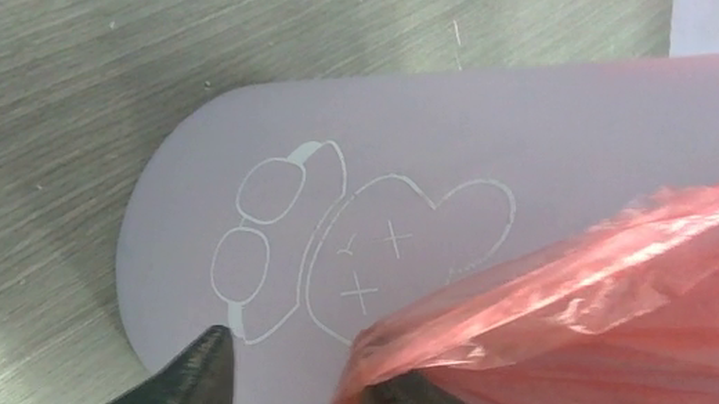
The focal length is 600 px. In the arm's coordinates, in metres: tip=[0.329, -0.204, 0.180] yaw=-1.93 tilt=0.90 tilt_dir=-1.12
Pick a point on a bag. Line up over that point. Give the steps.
Bag: pixel (658, 291)
Going straight down, the gripper lands at: (60, 232)
Error right in the image ≈ 0.033 m
Error up in the image ≈ 0.022 m (measured parallel to the ground, though from here the point appears below the landing spot)
Image right, in the arm's axes = (cos(yaw), sin(yaw)) = (cos(-1.93), sin(-1.93)) = (-0.352, -0.936)
Image up, in the arm's axes = (-sin(yaw), cos(yaw)) = (0.936, -0.352)
Move = error right * image right + error up * image up = 0.033 * (-0.352, -0.936) + 0.022 * (0.936, -0.352) = (0.009, -0.039) m
New position = tip + move = (0.329, -0.204) + (0.009, -0.039) = (0.338, -0.243) m
Length of the move = sqrt(0.009^2 + (-0.039)^2) = 0.040 m
Lined up already (within 0.02 m)? 0.040 >= 0.02, so no
